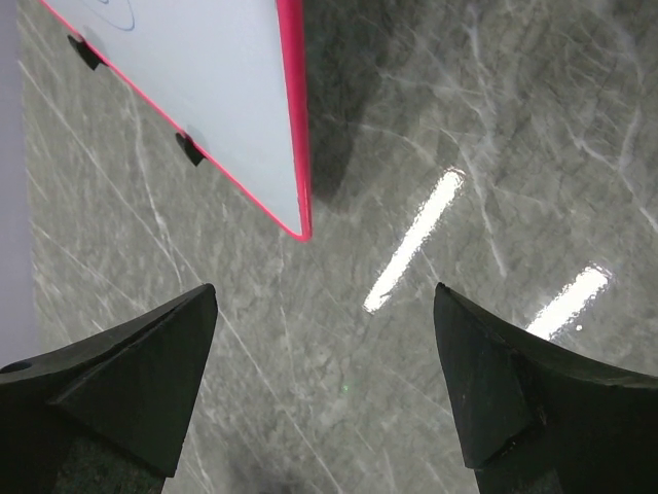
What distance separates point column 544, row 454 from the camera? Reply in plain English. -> Point column 544, row 454 is at a depth of 0.070 m.
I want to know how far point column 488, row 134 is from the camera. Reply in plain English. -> Point column 488, row 134 appears at a camera distance of 0.227 m.
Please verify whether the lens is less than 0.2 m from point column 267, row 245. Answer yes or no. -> no
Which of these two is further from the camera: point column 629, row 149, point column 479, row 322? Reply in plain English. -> Of point column 629, row 149 and point column 479, row 322, the more remote from the camera is point column 629, row 149.
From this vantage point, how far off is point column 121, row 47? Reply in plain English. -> Point column 121, row 47 lies at roughly 0.274 m from the camera.
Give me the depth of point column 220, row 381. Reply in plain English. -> Point column 220, row 381 has a depth from the camera of 0.464 m.
